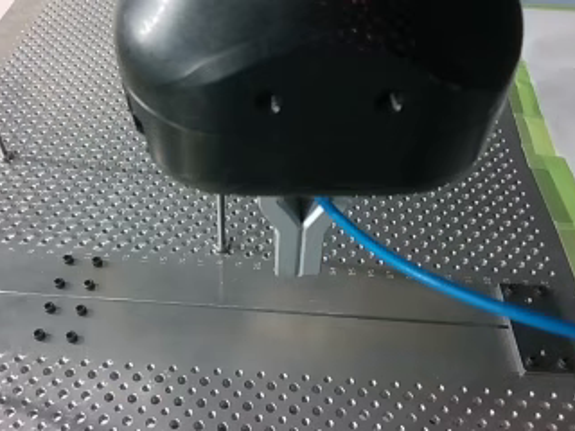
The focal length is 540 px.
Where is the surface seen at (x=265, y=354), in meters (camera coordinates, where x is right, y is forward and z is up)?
(-0.021, 0.505, -0.130)

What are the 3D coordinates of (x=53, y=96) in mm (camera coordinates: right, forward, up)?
(-328, 754, 167)

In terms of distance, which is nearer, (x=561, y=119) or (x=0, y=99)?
(x=0, y=99)

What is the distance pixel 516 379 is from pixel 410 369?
90 mm

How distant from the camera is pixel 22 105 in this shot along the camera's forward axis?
2.417 feet

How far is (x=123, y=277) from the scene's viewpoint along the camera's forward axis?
1.814 feet

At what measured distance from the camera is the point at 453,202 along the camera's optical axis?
66.2 centimetres

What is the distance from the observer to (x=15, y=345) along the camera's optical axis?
1.610ft

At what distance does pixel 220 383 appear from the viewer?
48.2 centimetres

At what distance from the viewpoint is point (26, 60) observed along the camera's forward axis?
2.655 feet

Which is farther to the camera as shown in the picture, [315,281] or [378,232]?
[378,232]

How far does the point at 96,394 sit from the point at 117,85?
47.3 cm

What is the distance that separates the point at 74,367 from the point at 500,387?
1.237 ft

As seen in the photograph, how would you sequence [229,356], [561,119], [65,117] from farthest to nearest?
[561,119] → [65,117] → [229,356]

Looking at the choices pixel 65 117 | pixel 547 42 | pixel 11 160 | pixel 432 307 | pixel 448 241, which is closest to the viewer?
pixel 432 307

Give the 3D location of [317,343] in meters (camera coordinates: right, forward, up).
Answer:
(0.028, 0.516, -0.122)

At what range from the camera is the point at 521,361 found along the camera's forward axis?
512 millimetres

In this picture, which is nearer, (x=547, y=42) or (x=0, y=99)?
(x=0, y=99)

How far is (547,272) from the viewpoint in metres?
0.60

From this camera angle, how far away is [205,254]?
582 millimetres

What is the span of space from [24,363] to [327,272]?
306 millimetres

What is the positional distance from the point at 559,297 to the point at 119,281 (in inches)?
17.62

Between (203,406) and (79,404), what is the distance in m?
0.11
